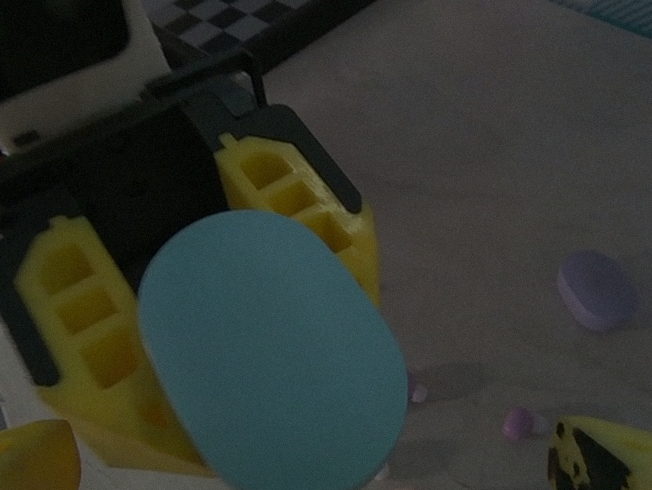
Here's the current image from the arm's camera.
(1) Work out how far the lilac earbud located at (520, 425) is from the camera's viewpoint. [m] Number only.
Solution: 0.336
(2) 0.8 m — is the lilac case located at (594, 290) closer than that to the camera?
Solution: yes
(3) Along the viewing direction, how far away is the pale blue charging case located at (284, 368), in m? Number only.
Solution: 0.093
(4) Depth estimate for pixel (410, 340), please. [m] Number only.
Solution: 0.395
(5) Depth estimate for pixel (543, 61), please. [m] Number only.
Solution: 0.569
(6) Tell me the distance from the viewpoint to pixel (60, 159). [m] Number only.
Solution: 0.131
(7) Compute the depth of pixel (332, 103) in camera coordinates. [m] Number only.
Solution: 0.575
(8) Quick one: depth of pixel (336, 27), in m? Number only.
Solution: 0.665
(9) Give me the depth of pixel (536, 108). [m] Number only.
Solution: 0.526
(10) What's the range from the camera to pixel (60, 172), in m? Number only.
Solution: 0.132
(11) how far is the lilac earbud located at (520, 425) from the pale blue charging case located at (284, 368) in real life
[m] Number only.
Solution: 0.290
